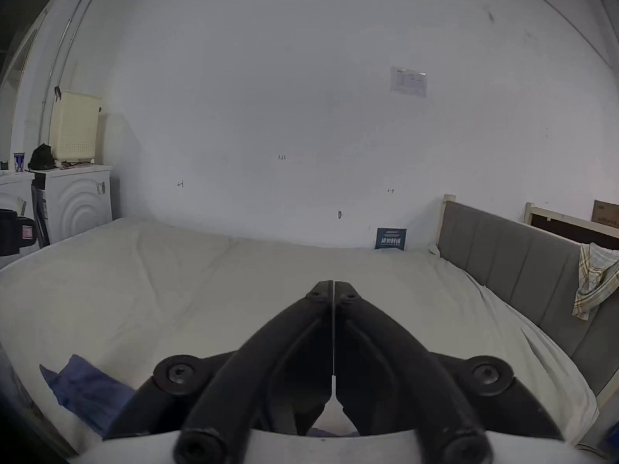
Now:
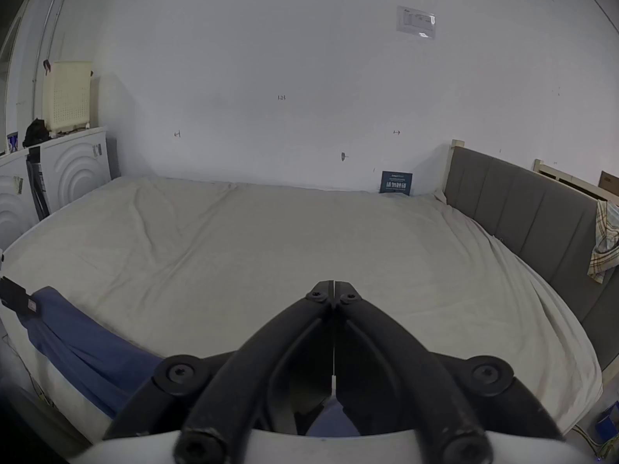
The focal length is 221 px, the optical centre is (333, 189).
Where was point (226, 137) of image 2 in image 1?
[228, 191]
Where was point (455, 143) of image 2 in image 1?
[447, 197]
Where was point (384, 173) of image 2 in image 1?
[379, 230]
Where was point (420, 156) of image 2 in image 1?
[413, 211]
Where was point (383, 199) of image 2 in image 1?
[378, 254]
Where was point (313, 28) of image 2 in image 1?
[312, 90]
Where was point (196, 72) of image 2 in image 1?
[201, 126]
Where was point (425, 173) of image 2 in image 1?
[419, 228]
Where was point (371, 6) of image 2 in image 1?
[366, 67]
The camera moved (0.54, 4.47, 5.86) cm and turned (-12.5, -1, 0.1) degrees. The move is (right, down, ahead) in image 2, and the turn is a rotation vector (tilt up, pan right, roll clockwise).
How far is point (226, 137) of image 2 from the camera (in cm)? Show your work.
In image 1: (228, 191)
Lens distortion: too large to triangulate
Depth ≈ 109.1 cm
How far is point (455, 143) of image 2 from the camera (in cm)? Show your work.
In image 1: (447, 197)
Lens distortion: too large to triangulate
Depth ≈ 106.4 cm
